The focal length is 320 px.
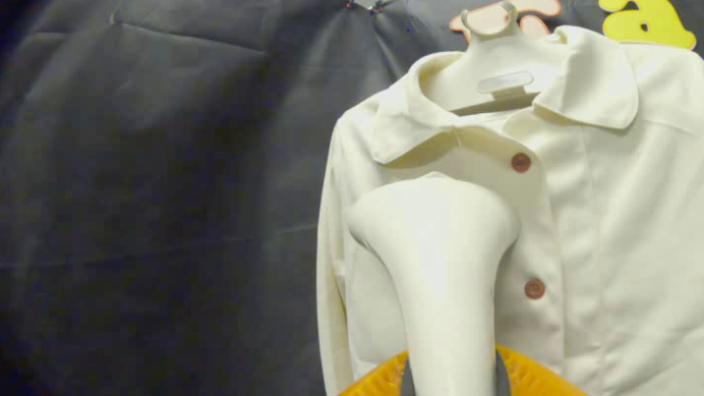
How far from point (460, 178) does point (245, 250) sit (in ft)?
1.37

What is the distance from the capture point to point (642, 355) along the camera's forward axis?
4.60 inches

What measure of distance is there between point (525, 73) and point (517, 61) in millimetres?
22

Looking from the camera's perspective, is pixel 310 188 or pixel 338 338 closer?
pixel 338 338

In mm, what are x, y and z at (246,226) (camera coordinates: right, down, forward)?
(-189, 54, 532)

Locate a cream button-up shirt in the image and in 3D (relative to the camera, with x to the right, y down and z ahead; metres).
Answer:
(628, 238), at (0.173, 0.030, 0.144)

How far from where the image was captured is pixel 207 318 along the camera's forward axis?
0.46 metres

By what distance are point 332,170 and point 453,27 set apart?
0.67m

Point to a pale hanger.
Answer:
(501, 74)

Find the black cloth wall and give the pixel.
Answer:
[155, 189]

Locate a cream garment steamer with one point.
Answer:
(440, 267)

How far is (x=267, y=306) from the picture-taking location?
51.2 centimetres

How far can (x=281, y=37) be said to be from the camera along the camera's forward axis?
2.065 ft

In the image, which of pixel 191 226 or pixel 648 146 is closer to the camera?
pixel 648 146

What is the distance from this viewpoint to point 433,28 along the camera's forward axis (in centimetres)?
74.8

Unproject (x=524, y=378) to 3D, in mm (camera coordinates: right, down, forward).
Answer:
(55, 76, 83)

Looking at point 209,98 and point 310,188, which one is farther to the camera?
point 310,188

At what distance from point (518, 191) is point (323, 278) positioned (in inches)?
7.69

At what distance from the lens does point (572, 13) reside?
1.660 feet

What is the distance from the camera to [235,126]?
546mm

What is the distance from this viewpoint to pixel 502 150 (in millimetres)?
204
